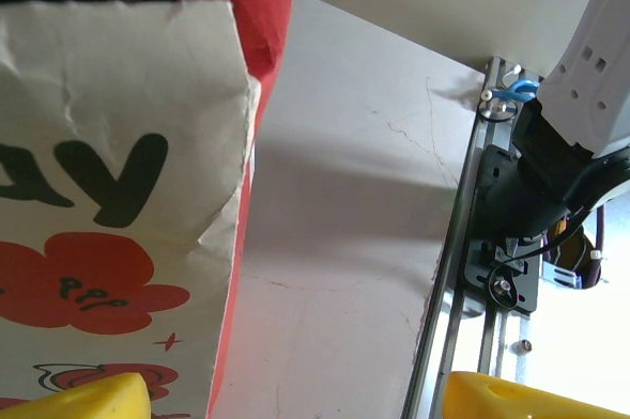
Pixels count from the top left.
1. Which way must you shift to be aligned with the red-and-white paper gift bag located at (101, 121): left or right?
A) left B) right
A
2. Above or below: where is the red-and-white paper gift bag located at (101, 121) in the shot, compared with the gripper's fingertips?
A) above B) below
A
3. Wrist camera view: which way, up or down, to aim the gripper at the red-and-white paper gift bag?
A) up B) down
A
